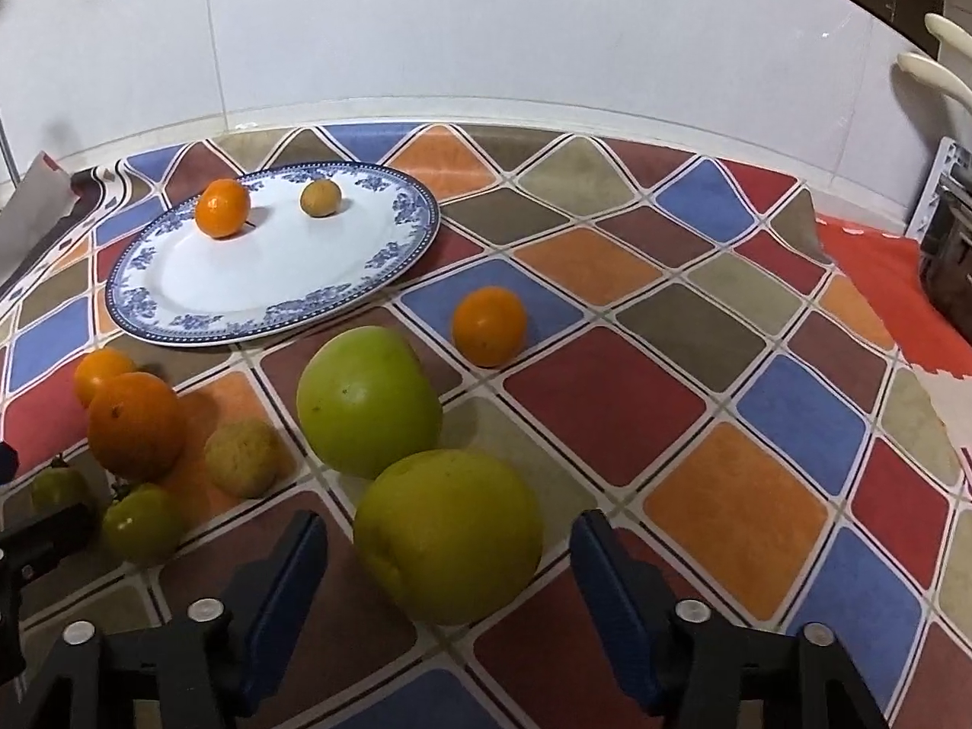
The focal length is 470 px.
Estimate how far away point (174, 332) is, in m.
0.200
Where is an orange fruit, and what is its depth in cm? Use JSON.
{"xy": [490, 318], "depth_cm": 18.7}
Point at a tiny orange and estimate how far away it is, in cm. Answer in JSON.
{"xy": [223, 208], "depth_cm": 26.2}
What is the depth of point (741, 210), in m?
0.313
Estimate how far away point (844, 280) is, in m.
0.263
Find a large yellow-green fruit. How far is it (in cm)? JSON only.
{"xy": [448, 527], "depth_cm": 10.4}
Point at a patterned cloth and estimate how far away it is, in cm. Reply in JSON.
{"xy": [706, 383], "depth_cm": 19.6}
